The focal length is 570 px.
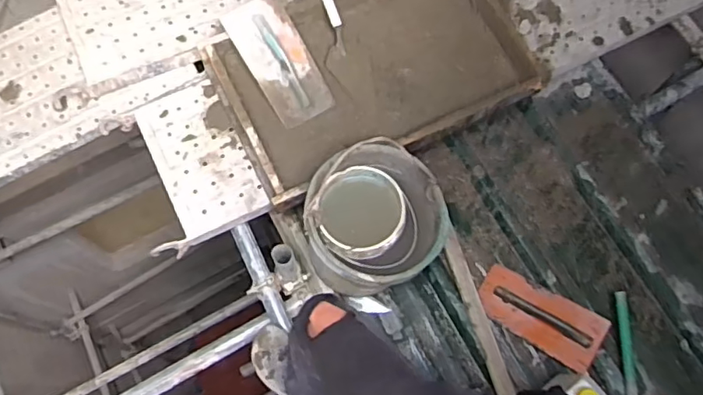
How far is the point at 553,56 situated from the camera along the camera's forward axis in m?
1.65

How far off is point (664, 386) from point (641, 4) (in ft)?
3.62

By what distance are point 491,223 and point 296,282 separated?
57.2 centimetres

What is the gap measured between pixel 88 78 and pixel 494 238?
3.888 ft

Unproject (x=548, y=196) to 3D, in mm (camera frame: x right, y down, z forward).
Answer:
(553, -2, 1621)

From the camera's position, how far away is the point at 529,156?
5.476 feet

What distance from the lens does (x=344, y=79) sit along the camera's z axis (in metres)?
1.54

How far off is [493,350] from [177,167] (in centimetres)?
94.6

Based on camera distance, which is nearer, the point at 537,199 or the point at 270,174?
the point at 270,174

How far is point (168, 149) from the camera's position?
59.15 inches

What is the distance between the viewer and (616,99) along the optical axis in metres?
1.73

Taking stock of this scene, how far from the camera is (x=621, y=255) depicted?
1.60m

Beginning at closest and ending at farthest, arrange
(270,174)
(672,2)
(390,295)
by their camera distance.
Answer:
1. (270,174)
2. (390,295)
3. (672,2)

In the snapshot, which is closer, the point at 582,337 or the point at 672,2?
the point at 582,337

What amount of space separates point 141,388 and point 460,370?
82.8 cm

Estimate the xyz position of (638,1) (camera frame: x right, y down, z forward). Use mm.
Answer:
(870, -592, 1749)

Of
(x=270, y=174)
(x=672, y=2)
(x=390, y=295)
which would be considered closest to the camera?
(x=270, y=174)

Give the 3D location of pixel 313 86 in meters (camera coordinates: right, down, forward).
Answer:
(-0.100, -0.290, 1.490)

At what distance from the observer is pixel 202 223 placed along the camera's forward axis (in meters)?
1.46

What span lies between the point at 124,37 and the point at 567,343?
1440mm

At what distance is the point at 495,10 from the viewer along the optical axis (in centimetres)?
157.4

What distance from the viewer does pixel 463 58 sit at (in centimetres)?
164.0

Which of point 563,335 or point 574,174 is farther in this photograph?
point 574,174
